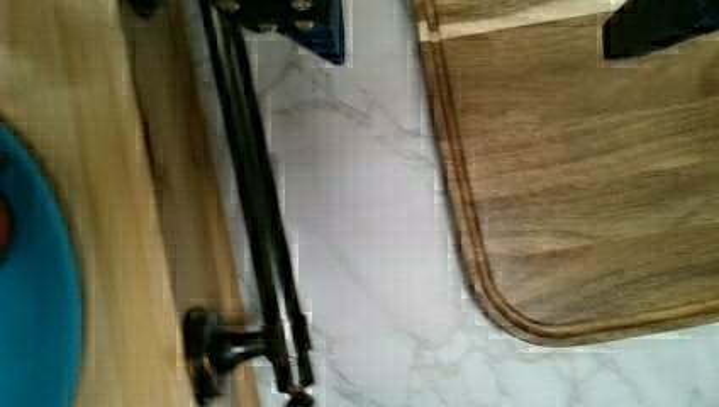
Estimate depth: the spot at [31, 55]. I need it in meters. 0.252 meters
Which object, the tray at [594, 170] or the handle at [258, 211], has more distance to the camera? The tray
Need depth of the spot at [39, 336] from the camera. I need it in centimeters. 22.6 centimeters
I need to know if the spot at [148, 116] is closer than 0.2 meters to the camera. No
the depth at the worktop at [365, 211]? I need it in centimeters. 37.5 centimeters
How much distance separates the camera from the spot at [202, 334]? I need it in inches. 10.4 inches
